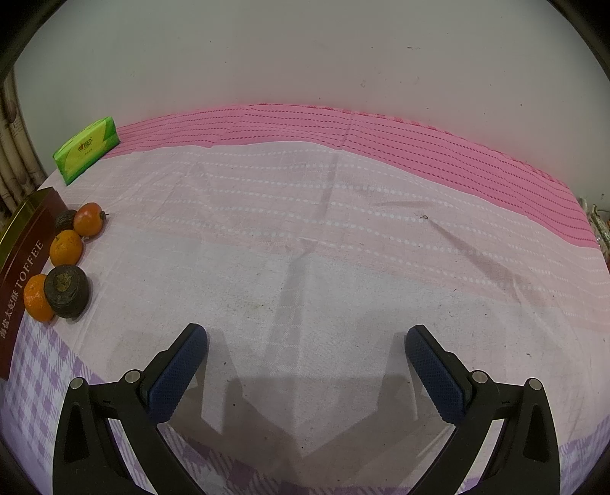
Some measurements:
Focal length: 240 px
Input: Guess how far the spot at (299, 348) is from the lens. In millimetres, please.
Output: Roughly 105 millimetres.
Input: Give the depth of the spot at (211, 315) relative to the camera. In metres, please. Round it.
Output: It's roughly 0.11 metres from the lens.
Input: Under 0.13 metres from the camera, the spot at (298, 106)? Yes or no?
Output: No
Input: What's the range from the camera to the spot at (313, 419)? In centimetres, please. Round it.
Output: It's roughly 8 centimetres from the lens.
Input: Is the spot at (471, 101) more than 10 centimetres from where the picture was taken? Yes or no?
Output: Yes
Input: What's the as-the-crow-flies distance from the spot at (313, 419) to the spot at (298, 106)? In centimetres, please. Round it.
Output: It comes to 36 centimetres.
